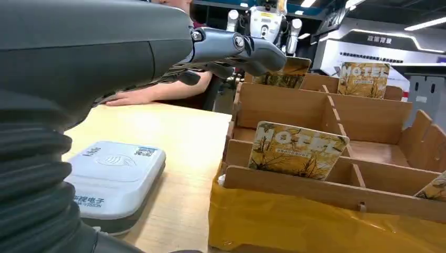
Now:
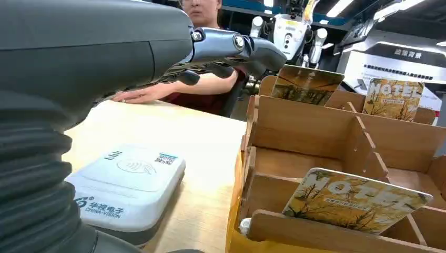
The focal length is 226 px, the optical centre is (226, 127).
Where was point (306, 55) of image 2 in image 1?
[284, 46]
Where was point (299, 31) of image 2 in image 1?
[274, 23]
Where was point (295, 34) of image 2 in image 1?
[271, 26]
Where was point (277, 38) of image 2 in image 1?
[254, 30]
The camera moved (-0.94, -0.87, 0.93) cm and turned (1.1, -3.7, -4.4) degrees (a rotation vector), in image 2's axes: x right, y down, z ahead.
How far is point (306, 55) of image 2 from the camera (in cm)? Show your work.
Match in image 1: (284, 46)
Lens distortion: small
Corrected for the turn = (284, 46) rotated by (-1.1, 3.7, 4.4) degrees = (305, 55)
Shift in x = 305 − 306 = -1 px, too small to triangulate
Depth by eye ≈ 182.6 cm
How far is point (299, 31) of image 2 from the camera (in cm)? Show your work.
Match in image 1: (274, 23)
Lens distortion: small
Corrected for the turn = (274, 23) rotated by (-1.1, 3.7, 4.4) degrees = (297, 31)
Shift in x = 297 − 299 = -2 px, too small to triangulate
Depth by eye ≈ 169.5 cm
